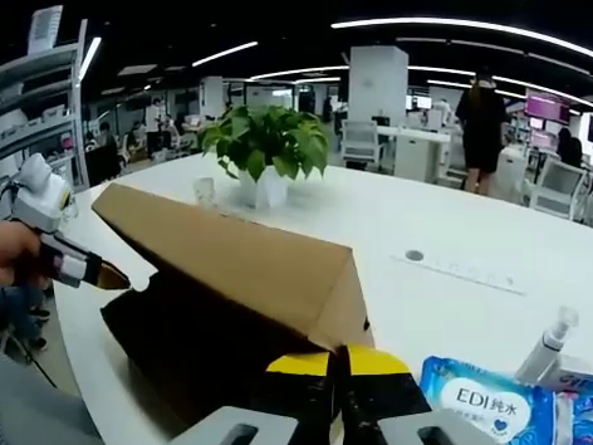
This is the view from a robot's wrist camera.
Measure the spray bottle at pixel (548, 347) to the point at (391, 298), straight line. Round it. about 26 centimetres
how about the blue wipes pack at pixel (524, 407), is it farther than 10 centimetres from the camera yes
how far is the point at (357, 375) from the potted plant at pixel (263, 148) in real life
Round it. about 63 centimetres
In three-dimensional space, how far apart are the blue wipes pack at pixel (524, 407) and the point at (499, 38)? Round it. about 544 centimetres
